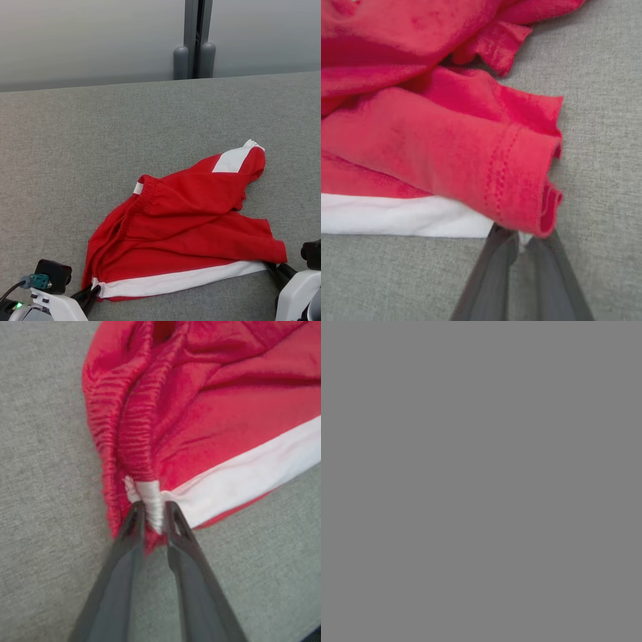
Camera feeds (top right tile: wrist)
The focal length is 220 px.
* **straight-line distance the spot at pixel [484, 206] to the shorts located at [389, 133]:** 6.6 cm
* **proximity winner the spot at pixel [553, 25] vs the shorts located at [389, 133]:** the shorts located at [389, 133]
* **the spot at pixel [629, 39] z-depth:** 11.8 cm
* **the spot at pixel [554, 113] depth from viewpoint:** 10.1 cm
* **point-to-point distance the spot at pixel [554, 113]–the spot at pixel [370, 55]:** 10.2 cm
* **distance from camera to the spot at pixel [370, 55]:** 13.0 cm
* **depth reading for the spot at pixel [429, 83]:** 13.4 cm
